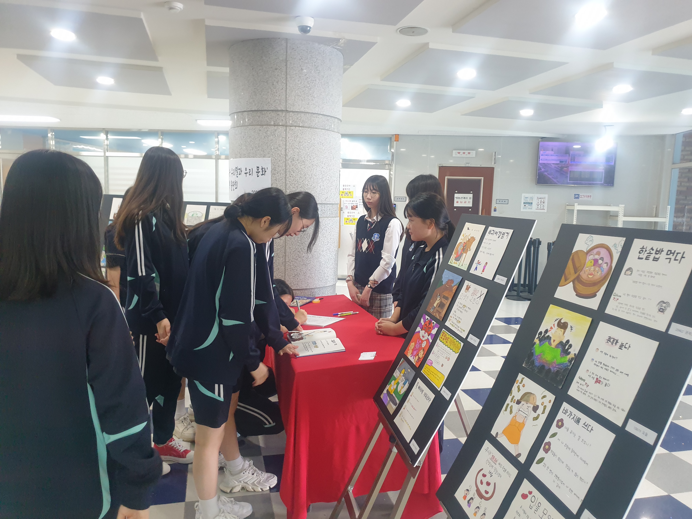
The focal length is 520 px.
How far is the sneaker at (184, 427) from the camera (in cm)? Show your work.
Edges: (187, 413), (187, 442)
Real size across the line of sight ≈ 17.7 cm
Size in the image = 442 − 413 = 29 px
Distance = focal length × real size / size in the image = 520 × 17.7 / 29 = 317.4 cm
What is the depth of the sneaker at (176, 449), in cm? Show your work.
Edges: (154, 448), (193, 451)
Real size across the line of sight ≈ 21.9 cm
Size in the image = √((193 − 154)² + (451 − 448)²) = 39 px
Distance = focal length × real size / size in the image = 520 × 21.9 / 39 = 292.0 cm
